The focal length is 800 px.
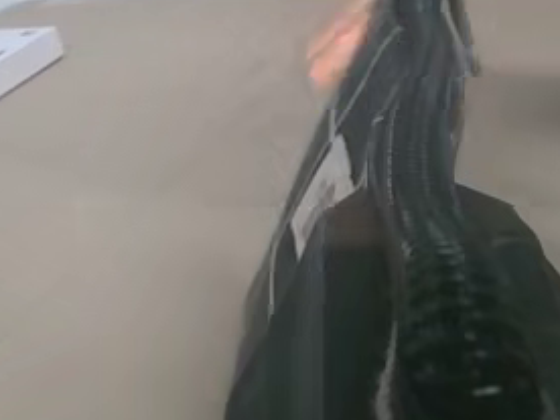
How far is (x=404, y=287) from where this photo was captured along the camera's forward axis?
66 mm

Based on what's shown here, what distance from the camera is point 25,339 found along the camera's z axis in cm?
28.2

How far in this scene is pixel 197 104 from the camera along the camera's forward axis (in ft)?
1.497

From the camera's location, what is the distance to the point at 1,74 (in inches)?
20.89

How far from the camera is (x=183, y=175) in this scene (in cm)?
37.3
